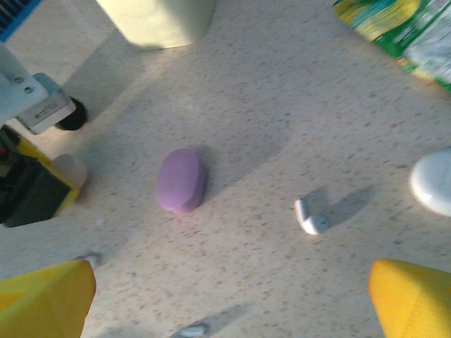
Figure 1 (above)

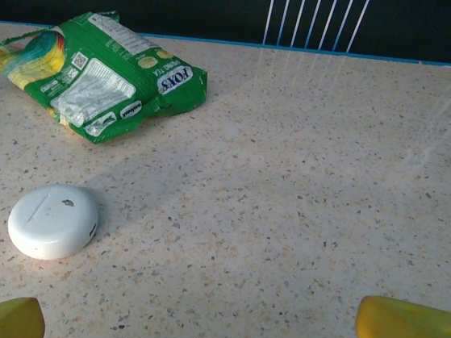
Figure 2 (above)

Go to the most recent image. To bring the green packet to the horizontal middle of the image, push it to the right.
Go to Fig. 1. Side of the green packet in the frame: right.
